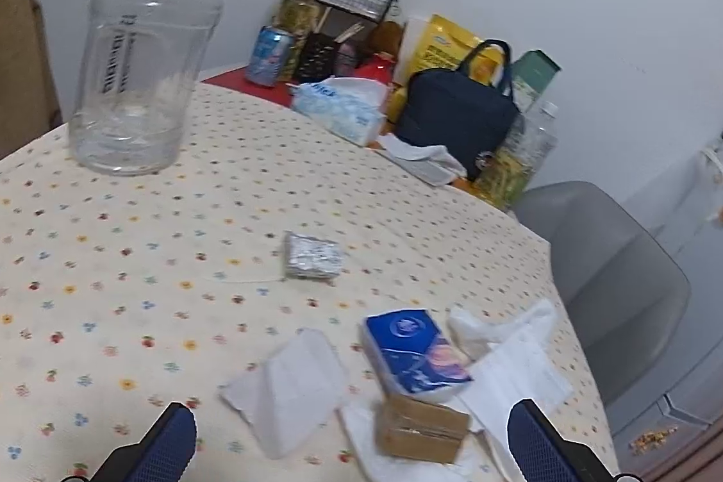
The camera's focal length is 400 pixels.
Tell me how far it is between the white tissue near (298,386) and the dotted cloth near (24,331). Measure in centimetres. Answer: 16.3 cm
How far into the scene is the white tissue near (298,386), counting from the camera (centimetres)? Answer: 19.0 cm
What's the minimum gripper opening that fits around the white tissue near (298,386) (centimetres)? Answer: 6.0 cm
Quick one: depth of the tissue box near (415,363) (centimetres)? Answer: 25.1 cm
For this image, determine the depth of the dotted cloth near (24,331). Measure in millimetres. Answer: 166 mm
